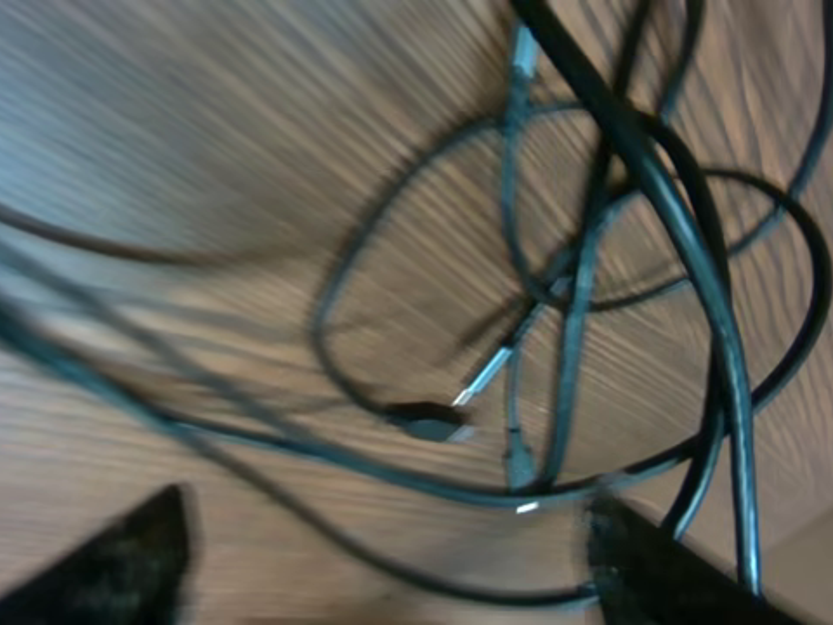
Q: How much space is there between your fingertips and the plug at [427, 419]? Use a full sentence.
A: The distance separating the plug at [427, 419] from the fingertips is 6.0 in.
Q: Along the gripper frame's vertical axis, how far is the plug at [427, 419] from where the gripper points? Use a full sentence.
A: In the gripper's frame, the vertical correction needed to align with the plug at [427, 419] is 3.1 in down.
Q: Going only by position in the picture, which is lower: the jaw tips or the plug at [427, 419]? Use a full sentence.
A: In the picture, the jaw tips appear lower than the plug at [427, 419].
